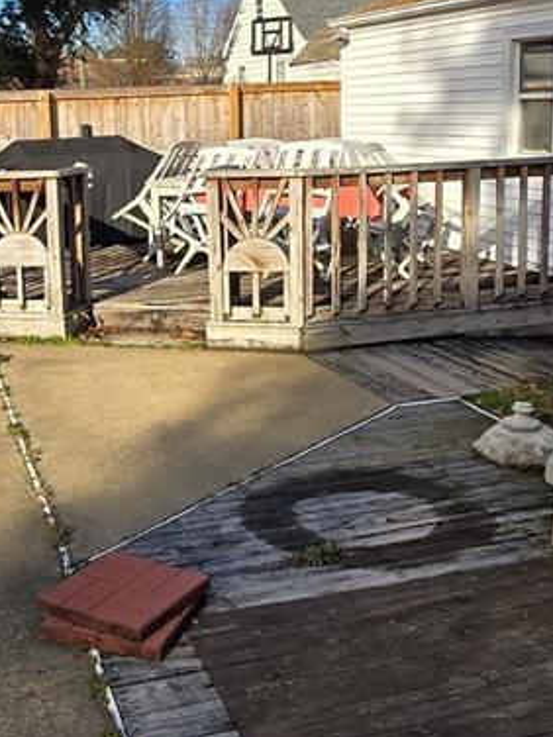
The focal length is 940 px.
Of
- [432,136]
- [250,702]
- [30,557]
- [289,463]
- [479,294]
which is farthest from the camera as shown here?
[432,136]

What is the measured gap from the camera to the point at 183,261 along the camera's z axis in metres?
8.00

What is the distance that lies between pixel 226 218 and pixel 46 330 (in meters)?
1.48

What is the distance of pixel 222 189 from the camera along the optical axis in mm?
5830

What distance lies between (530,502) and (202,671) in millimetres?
1574

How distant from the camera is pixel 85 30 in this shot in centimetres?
2075

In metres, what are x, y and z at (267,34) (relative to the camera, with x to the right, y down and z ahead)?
(-0.24, -9.40, 25.76)

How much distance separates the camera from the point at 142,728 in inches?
93.7

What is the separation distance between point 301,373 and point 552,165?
7.45 ft

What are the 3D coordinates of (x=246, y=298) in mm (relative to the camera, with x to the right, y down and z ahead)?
(-218, -497, 6635)

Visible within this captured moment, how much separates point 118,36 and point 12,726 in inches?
1328

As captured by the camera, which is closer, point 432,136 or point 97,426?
point 97,426

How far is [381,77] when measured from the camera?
10072 mm

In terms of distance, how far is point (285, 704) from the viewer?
2.46 metres

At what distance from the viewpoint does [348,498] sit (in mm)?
3724

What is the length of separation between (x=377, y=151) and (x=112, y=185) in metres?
2.64

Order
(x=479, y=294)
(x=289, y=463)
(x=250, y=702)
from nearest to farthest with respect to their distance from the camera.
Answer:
1. (x=250, y=702)
2. (x=289, y=463)
3. (x=479, y=294)

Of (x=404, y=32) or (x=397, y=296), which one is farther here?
(x=404, y=32)

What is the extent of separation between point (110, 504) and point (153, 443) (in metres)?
0.72

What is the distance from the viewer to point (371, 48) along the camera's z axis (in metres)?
10.1

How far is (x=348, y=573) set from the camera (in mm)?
3134

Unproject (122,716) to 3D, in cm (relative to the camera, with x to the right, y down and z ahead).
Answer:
(-39, 85, 243)

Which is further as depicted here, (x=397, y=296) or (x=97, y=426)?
(x=397, y=296)
